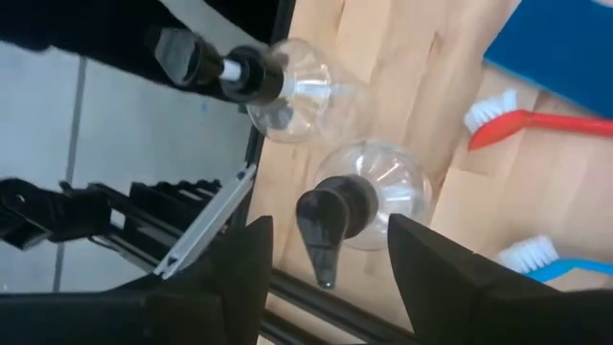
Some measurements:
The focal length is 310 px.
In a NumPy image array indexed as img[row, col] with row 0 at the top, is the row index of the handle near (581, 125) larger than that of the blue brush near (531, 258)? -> No
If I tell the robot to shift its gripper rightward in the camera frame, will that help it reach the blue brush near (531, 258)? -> Yes
